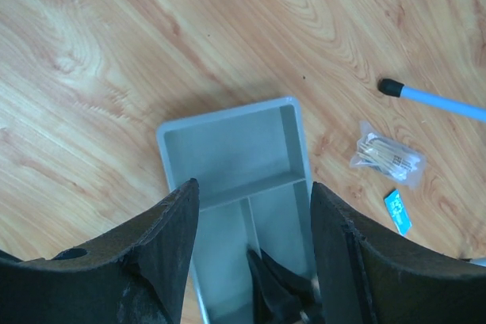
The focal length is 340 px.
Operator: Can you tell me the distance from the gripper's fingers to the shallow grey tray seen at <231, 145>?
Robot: Distance is 0.21 m.
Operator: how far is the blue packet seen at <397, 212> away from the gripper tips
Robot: About 0.39 m from the blue packet seen at <397, 212>.
